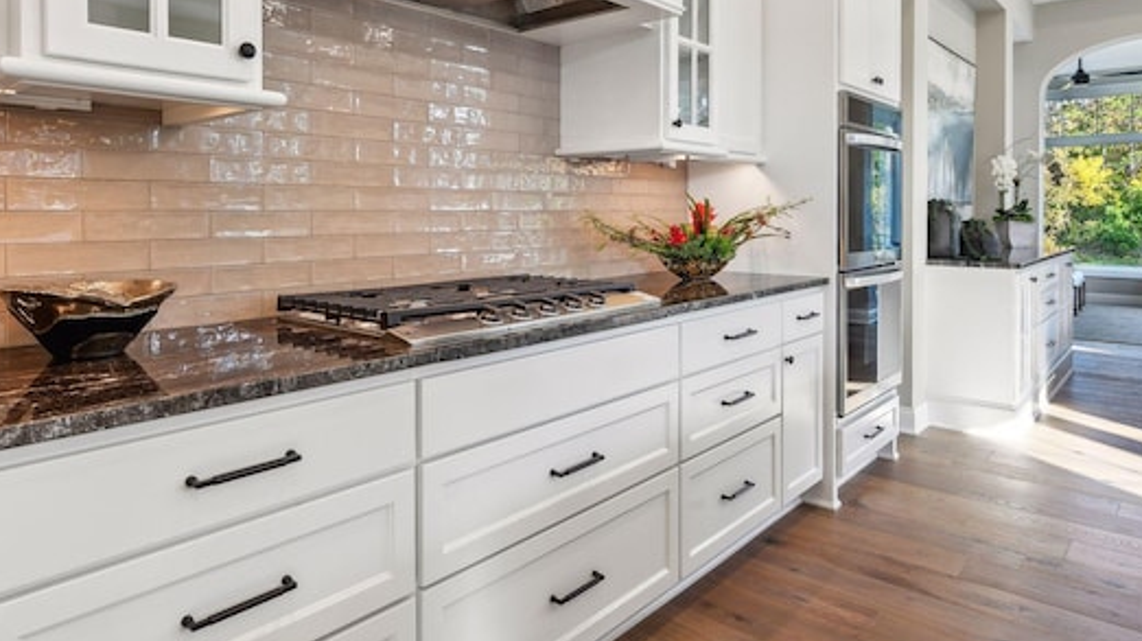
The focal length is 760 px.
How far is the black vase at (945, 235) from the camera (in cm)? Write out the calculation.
Opposite edges: (944, 204), (944, 259)
Physical size ≈ 33.9 cm
Size in the image = 259 - 204 = 55 px
Distance from the camera = focal length · physical size / size in the image = 760 · 33.9 / 55 = 468.4 cm
